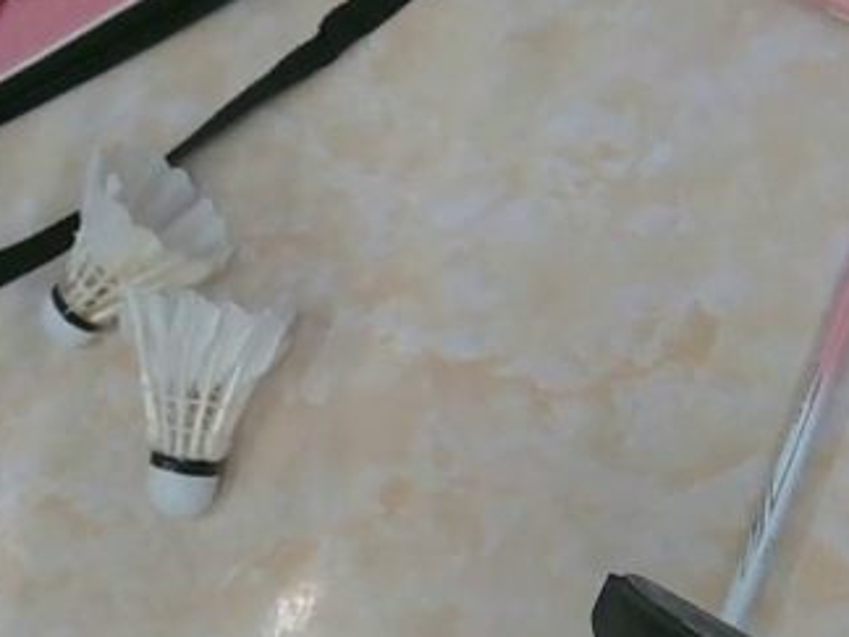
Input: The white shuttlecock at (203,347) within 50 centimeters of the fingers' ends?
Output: yes
